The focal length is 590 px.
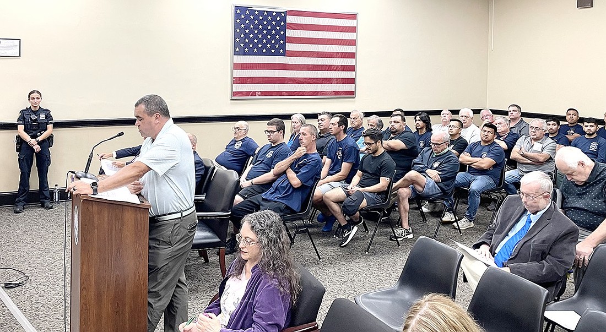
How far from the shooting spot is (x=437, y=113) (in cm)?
1008

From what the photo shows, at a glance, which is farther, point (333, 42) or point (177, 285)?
point (333, 42)

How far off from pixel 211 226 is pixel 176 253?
130 cm

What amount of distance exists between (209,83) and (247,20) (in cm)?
103

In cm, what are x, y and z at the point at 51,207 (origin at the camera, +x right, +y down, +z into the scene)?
(-300, 50, 709)

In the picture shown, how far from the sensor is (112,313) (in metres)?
3.04

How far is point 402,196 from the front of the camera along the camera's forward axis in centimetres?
606

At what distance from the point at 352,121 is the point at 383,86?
1.93 m

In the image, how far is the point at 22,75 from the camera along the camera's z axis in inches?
277

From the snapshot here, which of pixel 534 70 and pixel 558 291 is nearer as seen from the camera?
pixel 558 291

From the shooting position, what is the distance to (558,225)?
11.1 ft

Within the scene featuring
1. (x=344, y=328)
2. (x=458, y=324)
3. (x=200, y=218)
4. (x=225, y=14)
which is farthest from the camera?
(x=225, y=14)

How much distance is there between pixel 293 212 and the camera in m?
5.29

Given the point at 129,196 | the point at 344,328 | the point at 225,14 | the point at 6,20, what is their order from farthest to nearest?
1. the point at 225,14
2. the point at 6,20
3. the point at 129,196
4. the point at 344,328

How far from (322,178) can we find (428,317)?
4742 mm

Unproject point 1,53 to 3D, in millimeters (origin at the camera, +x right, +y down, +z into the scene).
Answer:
(-3501, -1313, 6914)

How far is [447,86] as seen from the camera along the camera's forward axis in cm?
1012

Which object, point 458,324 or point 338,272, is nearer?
point 458,324

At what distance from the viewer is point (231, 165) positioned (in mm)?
6641

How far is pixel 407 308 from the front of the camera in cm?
331

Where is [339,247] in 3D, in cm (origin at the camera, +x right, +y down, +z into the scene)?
(35, 77, 563)

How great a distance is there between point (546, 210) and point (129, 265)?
7.82 ft

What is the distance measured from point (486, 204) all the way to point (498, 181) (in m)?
1.12
